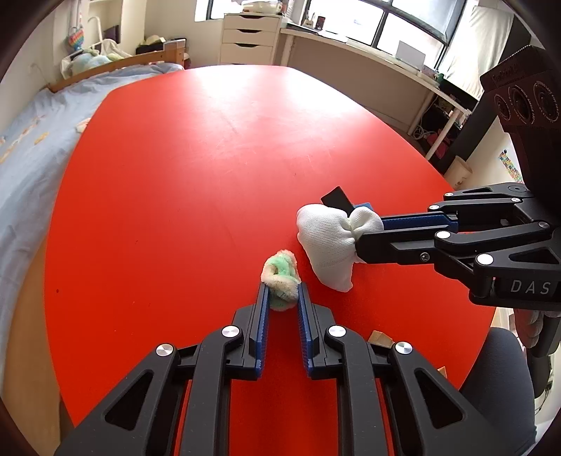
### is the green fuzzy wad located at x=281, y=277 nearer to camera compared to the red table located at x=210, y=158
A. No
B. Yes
B

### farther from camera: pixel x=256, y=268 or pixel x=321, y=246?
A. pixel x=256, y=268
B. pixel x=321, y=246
A

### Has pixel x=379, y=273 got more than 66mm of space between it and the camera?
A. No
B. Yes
B

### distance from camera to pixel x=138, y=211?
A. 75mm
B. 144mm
B

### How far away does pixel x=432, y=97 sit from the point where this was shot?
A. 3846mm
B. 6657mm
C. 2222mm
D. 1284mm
D

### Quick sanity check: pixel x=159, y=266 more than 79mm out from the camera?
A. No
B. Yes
B

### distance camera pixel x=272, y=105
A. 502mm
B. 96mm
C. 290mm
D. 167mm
C

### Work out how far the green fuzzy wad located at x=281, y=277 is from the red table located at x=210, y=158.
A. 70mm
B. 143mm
B

